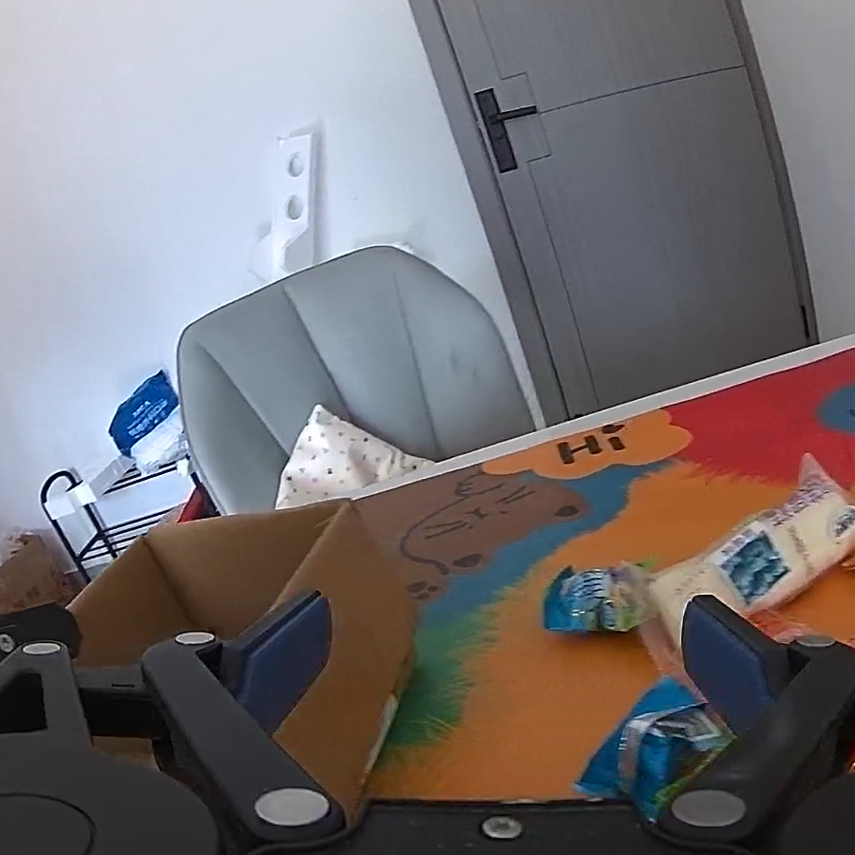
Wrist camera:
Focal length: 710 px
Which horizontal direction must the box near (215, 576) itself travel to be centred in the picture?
right
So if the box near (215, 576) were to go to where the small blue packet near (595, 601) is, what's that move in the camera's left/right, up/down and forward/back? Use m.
0.203 to the right, then 0.001 down, then 0.035 back
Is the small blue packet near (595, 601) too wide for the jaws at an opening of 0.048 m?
No.
